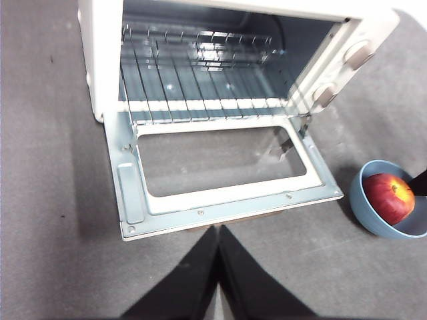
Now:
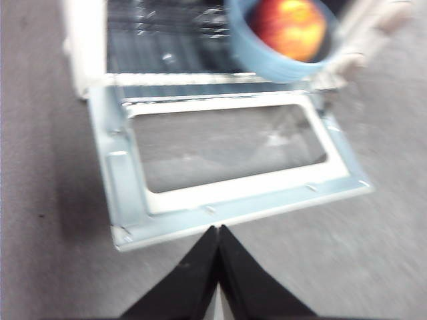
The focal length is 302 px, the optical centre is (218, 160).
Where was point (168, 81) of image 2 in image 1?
[170, 107]
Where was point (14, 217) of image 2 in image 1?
[41, 216]
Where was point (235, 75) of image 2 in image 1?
[226, 102]
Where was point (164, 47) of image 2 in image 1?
[167, 79]
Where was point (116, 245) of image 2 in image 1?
[123, 237]
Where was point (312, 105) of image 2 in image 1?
[292, 127]
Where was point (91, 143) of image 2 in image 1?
[104, 157]
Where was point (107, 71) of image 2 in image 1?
[120, 99]
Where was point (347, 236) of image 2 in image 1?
[323, 239]
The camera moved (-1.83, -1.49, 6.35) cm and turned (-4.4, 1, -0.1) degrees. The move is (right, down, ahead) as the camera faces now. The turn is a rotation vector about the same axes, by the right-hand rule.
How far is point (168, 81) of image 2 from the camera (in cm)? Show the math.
In image 1: (170, 107)
Lens distortion: small
With the camera's turn undone = (170, 107) rotated by (4.4, -1, 0.1) degrees = (164, 82)
Shift in x = 164 - 168 = -4 px, too small to triangulate
Depth by eye ~ 33.3 cm
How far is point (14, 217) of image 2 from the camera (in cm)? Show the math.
In image 1: (41, 216)
Lens distortion: small
With the camera's turn undone = (41, 216) rotated by (4.4, -1, 0.1) degrees = (36, 192)
Shift in y = 192 - 217 = -25 px
Pixels from centre = 192 - 160 = 32 px
Depth = (focal length * move down - pixels from centre * move ahead) / shift = (302 * (-1.49) - 32 * 6.35) / (-25) = (-449.98 - 203.2) / (-25) = -653.18 / (-25) = 26.1 cm
